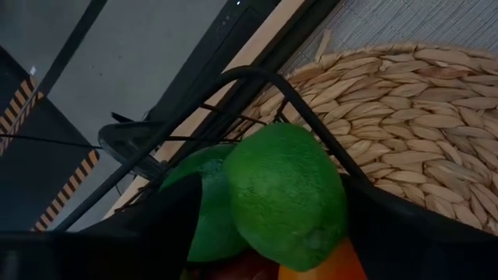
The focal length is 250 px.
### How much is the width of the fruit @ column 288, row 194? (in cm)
4.2 centimeters

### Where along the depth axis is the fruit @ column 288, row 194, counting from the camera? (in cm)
8.3 centimeters

